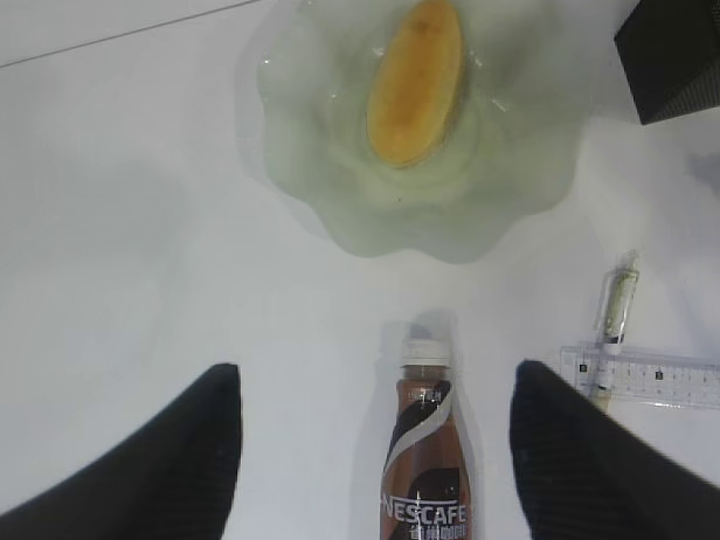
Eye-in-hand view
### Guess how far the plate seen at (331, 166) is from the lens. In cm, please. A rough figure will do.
42 centimeters

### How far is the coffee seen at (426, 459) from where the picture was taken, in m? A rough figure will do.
0.36 meters

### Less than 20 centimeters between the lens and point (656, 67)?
No

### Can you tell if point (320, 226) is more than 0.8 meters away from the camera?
No

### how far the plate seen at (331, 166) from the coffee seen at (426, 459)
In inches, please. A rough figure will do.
8 inches

